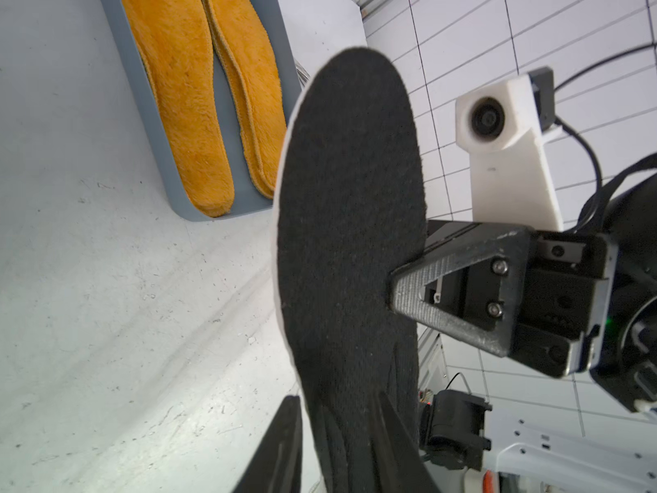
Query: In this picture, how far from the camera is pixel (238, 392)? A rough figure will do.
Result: The camera depth at pixel (238, 392) is 27 centimeters.
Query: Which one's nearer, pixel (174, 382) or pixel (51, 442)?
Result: Out of pixel (174, 382) and pixel (51, 442), closest to the camera is pixel (51, 442).
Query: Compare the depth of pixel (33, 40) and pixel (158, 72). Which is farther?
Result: Between pixel (33, 40) and pixel (158, 72), the greater distance from the camera belongs to pixel (158, 72).
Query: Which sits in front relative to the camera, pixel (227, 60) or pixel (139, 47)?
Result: In the comparison between pixel (227, 60) and pixel (139, 47), the closer to the camera is pixel (139, 47).
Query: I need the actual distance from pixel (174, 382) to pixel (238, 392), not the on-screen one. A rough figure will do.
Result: Straight-line distance, pixel (174, 382) to pixel (238, 392): 7 centimeters.
